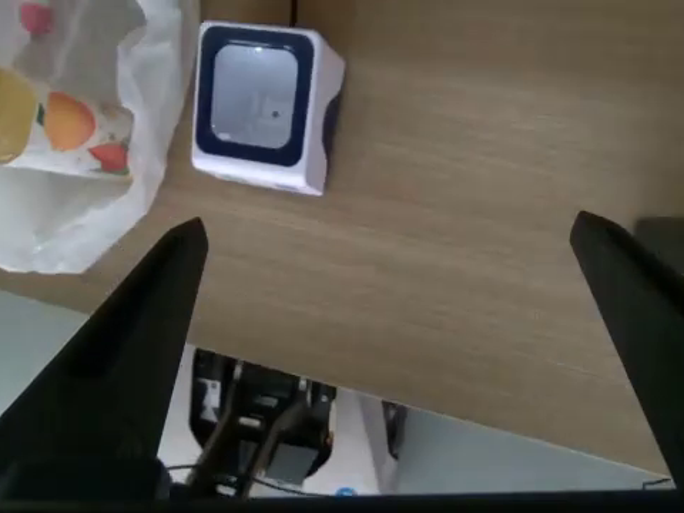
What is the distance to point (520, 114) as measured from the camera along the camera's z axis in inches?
13.38

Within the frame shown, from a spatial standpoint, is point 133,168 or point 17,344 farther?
point 17,344

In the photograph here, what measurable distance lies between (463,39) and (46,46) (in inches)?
14.28

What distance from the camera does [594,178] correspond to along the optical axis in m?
0.333

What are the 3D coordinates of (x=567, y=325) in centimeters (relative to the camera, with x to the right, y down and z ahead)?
(16.9, 5.2, 34.6)

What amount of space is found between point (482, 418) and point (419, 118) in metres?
0.240

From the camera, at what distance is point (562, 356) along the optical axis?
0.349 m

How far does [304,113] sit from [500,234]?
17.0 cm

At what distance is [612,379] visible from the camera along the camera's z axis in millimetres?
344

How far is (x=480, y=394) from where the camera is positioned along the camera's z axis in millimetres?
365

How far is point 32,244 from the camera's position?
367 millimetres

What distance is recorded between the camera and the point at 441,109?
35.2 centimetres

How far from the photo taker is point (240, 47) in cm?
31.7

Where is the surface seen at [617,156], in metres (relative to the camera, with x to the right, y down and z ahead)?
(0.197, -0.072, 0.329)

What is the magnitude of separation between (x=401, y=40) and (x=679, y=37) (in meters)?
0.192

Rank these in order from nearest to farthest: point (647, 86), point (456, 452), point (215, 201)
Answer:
point (647, 86) → point (215, 201) → point (456, 452)

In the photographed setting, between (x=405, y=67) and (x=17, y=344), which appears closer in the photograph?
(x=405, y=67)

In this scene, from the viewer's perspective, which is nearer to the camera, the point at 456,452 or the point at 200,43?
the point at 200,43

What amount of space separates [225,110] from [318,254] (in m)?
0.129

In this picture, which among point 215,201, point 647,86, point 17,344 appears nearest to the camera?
point 647,86

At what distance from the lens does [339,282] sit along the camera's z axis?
37.8 centimetres

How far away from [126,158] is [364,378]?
264 millimetres

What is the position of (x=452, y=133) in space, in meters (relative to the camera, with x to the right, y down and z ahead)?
(0.084, -0.094, 0.351)
